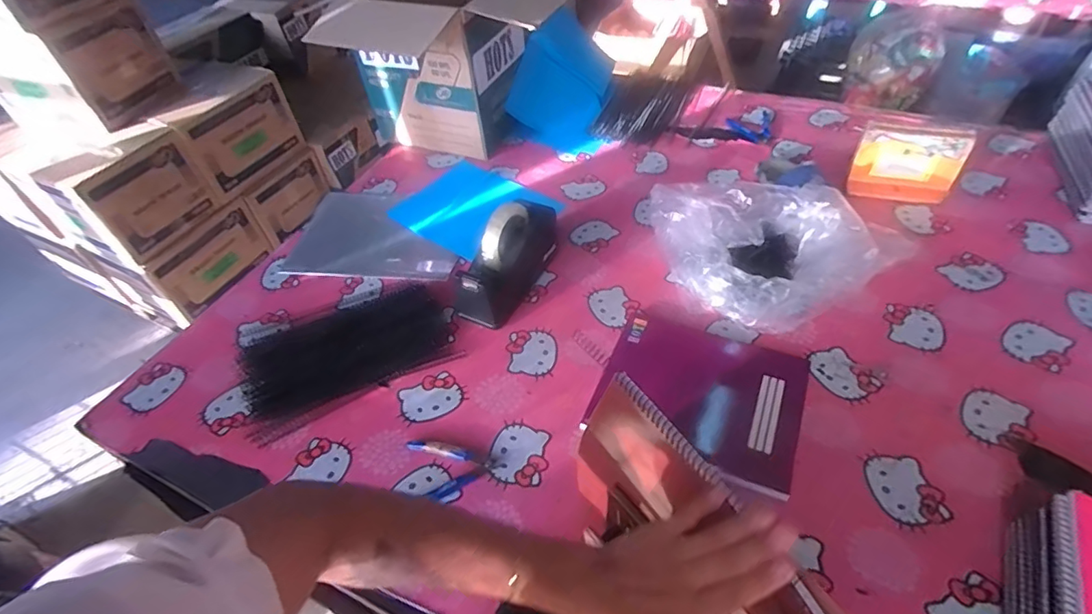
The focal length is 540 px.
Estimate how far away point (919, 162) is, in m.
0.889
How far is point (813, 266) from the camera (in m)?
0.764
